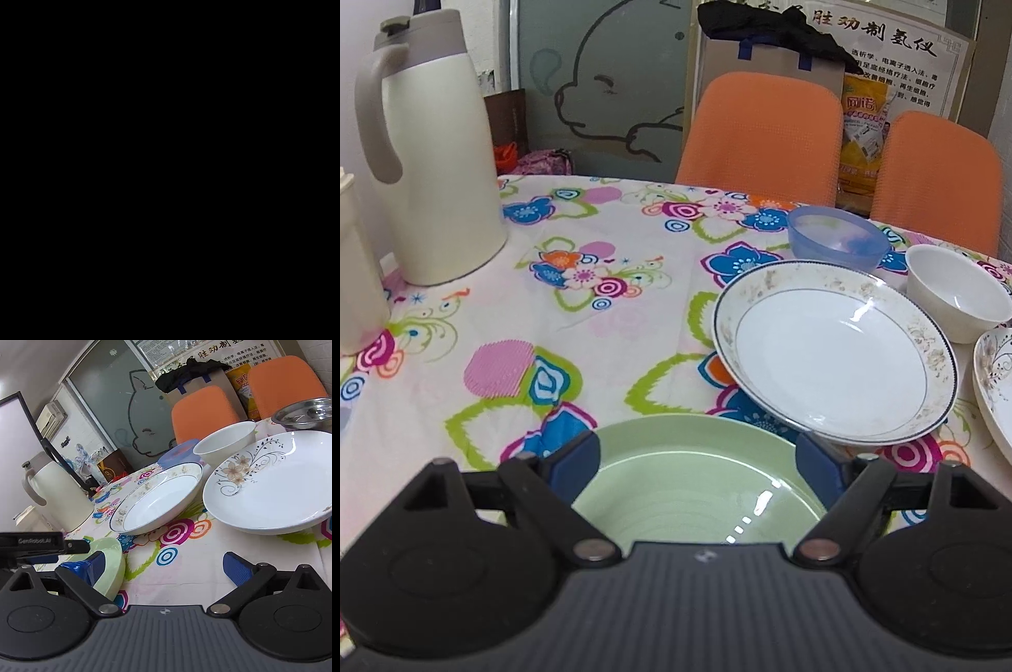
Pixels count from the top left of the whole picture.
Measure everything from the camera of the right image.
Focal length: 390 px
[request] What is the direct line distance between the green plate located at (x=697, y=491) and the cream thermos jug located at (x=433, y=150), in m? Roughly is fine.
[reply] 0.32 m
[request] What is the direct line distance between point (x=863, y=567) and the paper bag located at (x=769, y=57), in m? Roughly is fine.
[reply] 1.20 m
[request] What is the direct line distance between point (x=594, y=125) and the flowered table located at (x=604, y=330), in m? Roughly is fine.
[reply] 1.42 m
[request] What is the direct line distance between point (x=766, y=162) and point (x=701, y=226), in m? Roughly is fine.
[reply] 0.51 m
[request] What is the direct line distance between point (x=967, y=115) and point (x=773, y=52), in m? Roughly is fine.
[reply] 0.74 m
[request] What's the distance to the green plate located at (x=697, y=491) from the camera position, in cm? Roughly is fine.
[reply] 19 cm
